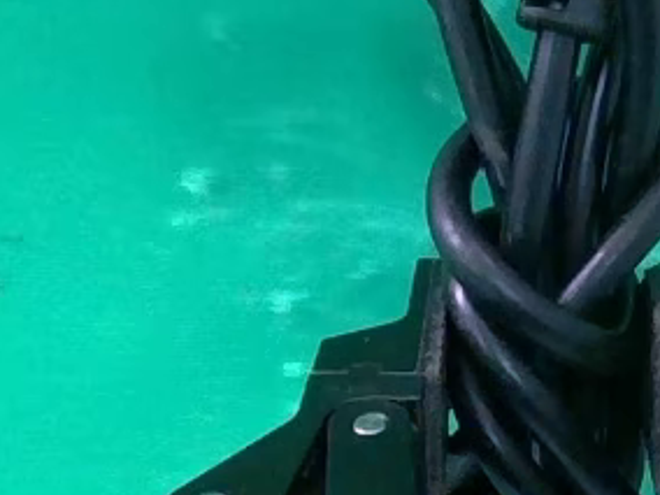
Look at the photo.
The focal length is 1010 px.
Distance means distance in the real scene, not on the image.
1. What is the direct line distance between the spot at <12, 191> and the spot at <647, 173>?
About 13 cm.
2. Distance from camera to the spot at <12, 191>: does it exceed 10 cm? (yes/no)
Yes.
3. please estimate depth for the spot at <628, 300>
About 15 cm.
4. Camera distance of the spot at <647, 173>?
About 14 cm.
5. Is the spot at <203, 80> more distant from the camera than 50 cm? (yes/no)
No.
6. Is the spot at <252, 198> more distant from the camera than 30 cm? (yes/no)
No.
